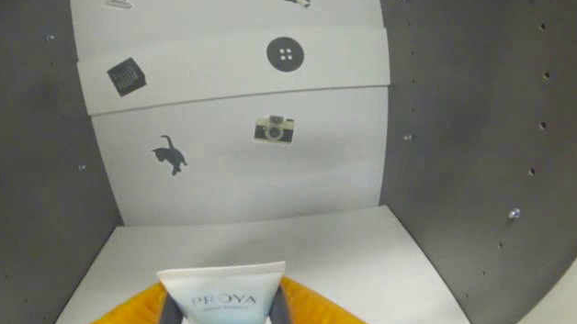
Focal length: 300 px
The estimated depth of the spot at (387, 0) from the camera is 27 cm.
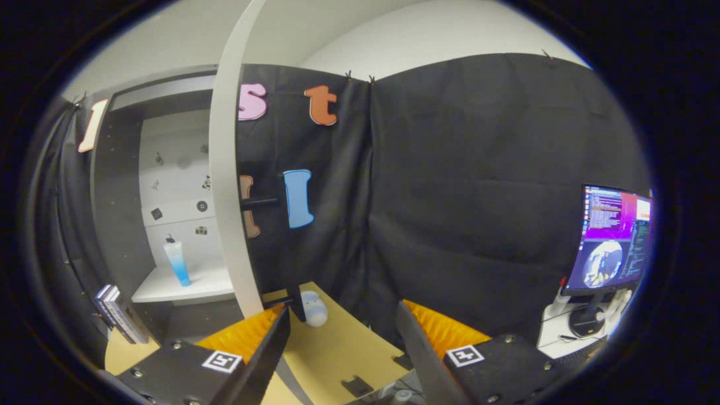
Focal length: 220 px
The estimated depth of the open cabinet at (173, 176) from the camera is 51 cm.
